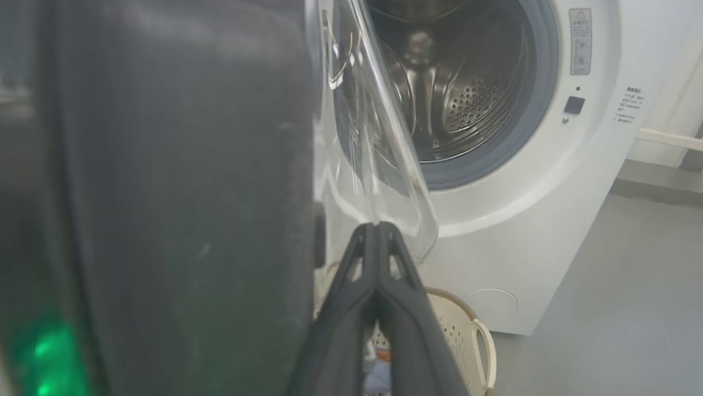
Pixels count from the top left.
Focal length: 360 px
For my depth test, please say which of pixel (652, 165) and pixel (465, 11) is the farther object.
Answer: pixel (652, 165)
For my depth test, please say which of pixel (464, 231) and pixel (518, 77) is the farther object.
Answer: pixel (464, 231)
What distance is there between pixel (465, 11) and pixel (404, 60)? (Unit: inches) Just the number.
Answer: 4.1
